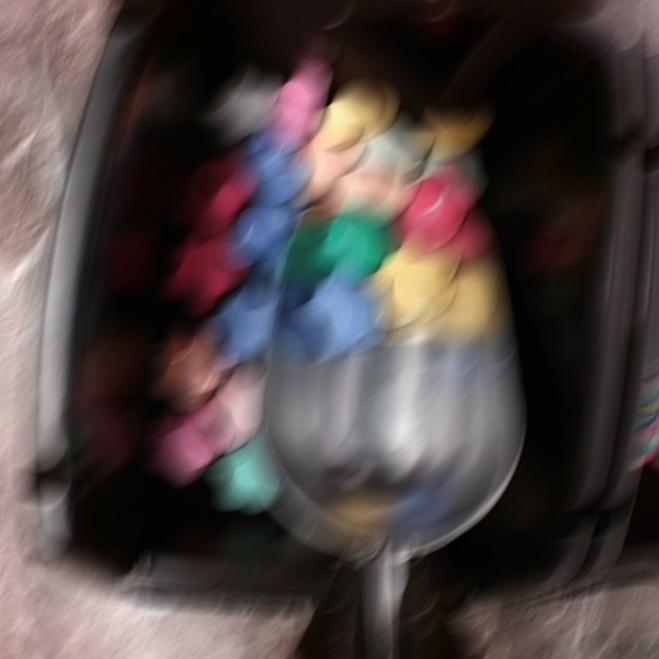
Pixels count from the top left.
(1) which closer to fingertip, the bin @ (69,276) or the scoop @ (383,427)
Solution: The scoop is nearer.
